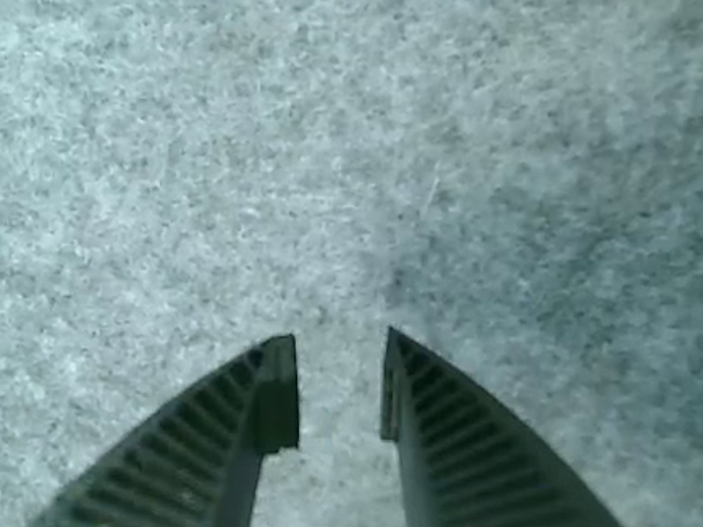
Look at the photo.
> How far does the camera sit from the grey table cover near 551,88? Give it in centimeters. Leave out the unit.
12.7
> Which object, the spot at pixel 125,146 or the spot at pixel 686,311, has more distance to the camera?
spot at pixel 125,146
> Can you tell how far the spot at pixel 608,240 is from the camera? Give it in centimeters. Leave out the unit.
13.0
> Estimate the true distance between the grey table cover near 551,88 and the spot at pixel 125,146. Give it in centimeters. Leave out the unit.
8.7
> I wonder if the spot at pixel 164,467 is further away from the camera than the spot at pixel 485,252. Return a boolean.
False
